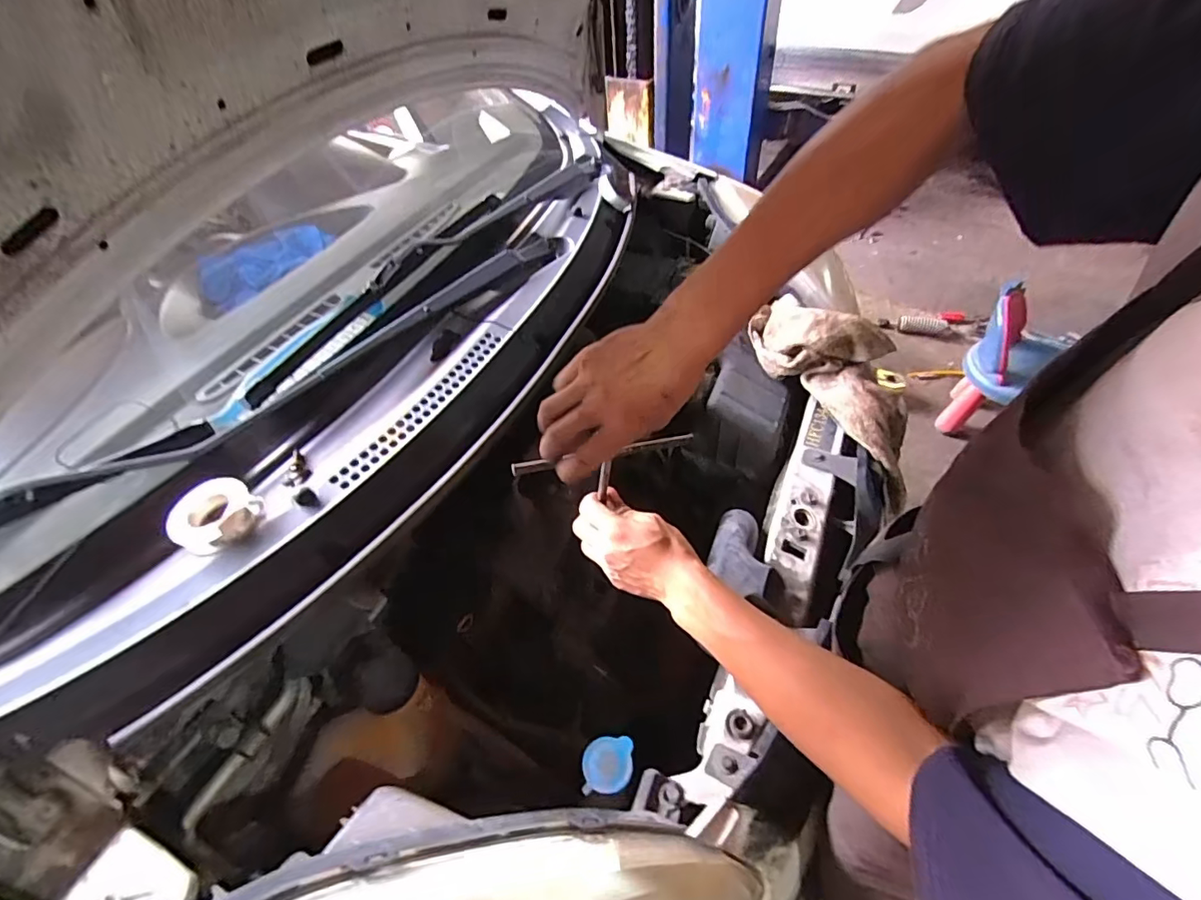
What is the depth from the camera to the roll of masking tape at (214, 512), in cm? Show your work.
Opposite edges: (172, 542), (249, 490)
True size parallel to the image plane ≈ 8.4 cm
Size in pixels = √((249 − 172)² + (542 − 490)²) = 93 px
Focal length ≈ 520 px
Distance from the camera = focal length × true size ÷ size in pixels = 520 × 8.4 ÷ 93 = 47.0 cm
